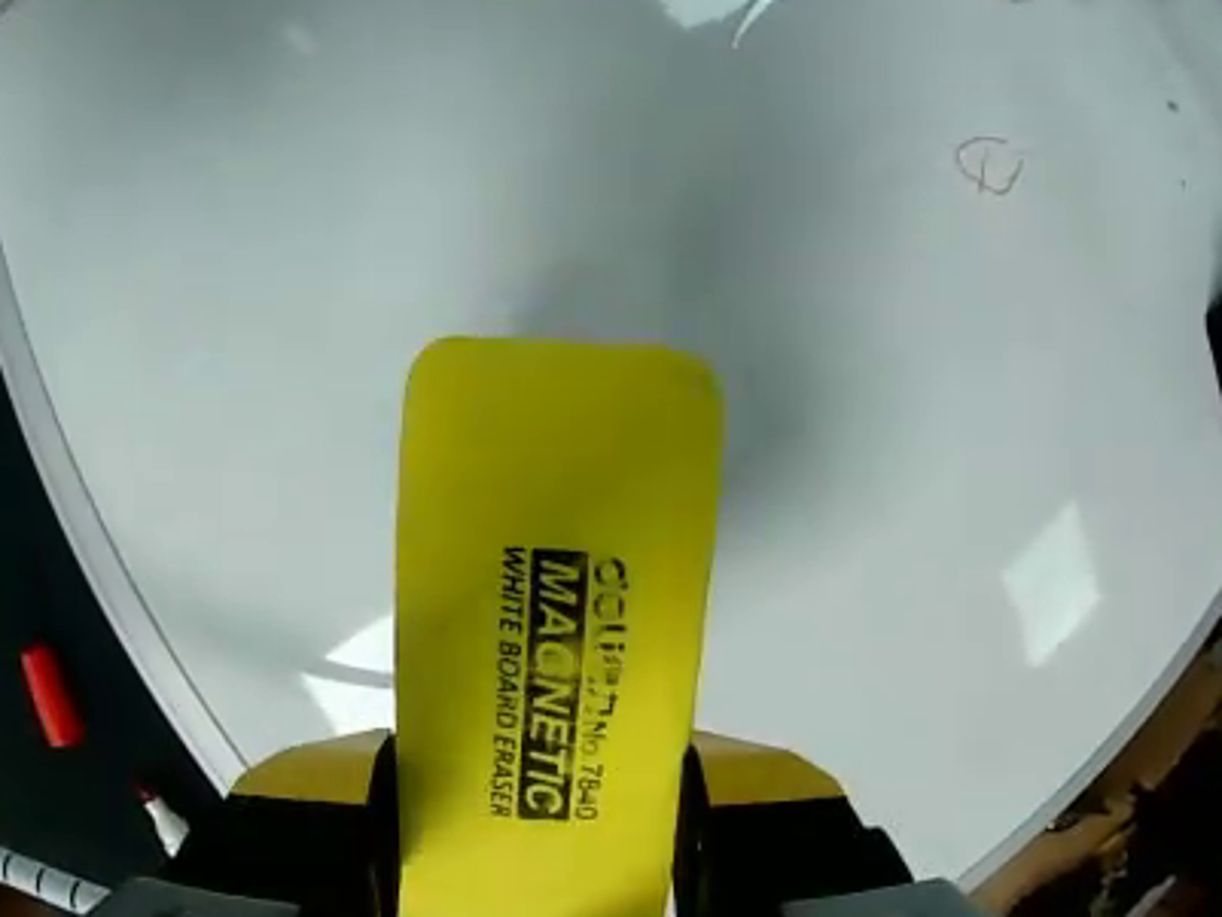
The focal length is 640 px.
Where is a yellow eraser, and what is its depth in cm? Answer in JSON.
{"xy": [559, 461], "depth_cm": 8.9}
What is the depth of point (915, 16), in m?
0.177
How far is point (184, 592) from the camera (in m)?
0.178
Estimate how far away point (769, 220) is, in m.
0.179
